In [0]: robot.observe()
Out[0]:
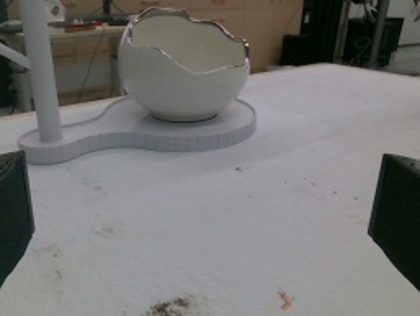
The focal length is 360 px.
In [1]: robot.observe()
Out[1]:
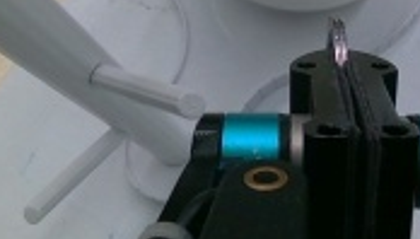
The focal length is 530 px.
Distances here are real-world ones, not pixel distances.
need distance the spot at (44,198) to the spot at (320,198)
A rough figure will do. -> 14 cm.
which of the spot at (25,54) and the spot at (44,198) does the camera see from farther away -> The spot at (44,198).
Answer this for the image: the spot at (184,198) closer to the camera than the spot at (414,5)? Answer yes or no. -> Yes.
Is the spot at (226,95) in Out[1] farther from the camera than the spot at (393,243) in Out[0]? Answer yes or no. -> Yes.
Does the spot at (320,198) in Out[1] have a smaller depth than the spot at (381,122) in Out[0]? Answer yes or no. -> Yes.
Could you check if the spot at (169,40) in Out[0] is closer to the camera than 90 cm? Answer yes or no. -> Yes.
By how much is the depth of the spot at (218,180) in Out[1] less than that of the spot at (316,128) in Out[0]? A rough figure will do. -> 31 cm.
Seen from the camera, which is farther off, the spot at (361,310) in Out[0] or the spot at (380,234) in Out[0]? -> The spot at (361,310) in Out[0].
